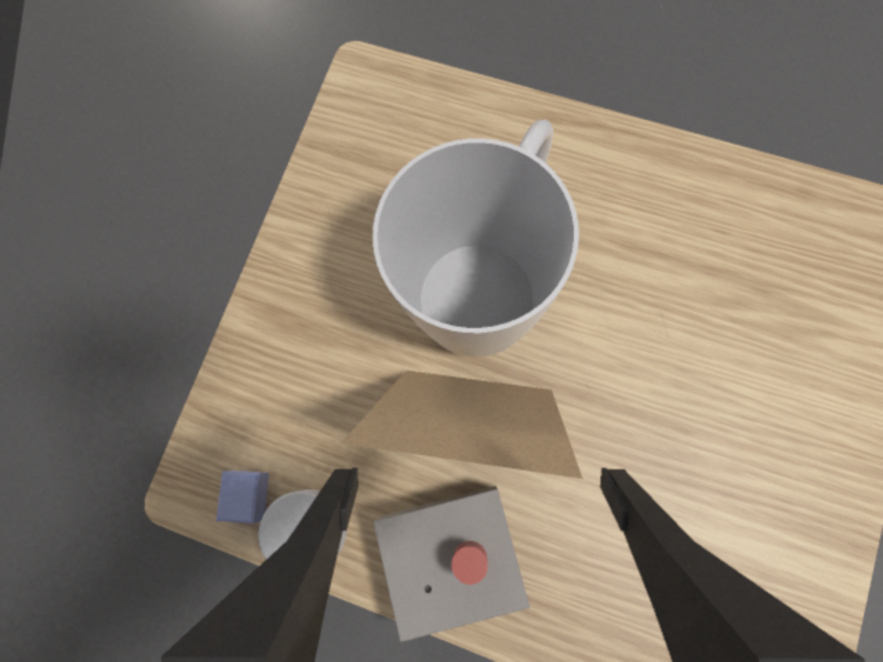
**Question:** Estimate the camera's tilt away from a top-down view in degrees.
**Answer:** 12°

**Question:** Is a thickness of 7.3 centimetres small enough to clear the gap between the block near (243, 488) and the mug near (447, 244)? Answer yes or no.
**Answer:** yes

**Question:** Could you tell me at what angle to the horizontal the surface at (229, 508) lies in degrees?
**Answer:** 0°

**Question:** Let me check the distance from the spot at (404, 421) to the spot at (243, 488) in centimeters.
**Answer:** 14.1 centimetres

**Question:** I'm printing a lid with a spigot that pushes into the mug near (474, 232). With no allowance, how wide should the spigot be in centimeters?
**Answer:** 8.9 centimetres

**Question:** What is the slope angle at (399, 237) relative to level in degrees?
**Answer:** 86°

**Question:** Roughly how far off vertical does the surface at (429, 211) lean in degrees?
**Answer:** 4°

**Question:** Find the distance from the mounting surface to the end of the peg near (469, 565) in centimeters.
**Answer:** 2.2 centimetres

